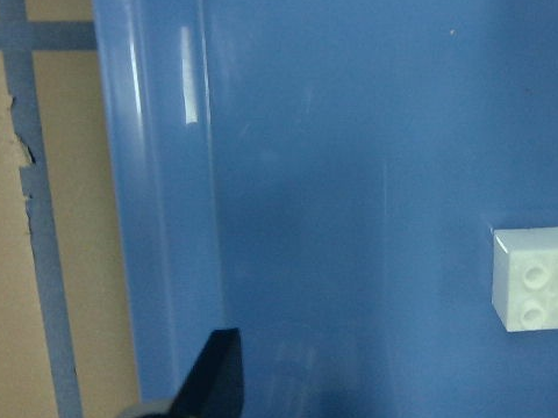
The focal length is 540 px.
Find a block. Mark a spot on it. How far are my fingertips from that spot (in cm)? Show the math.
Where the fingertips would meet: at (401, 338), depth: about 16.0 cm
Block: at (544, 265), depth: about 19.1 cm
Forward = object depth - fingertip depth = 19.1 - 16.0 = 3.1 cm
Right of the fingertips: about 5.3 cm
Down from the fingertips: about -1.5 cm
Total distance = sqrt(forward^2 + right^2 + down^2) = sqrt(3.1^2 + 5.3^2 + (-1.5)^2) = 6.3 cm
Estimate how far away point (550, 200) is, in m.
0.207
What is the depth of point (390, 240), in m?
0.208
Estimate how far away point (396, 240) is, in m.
0.209
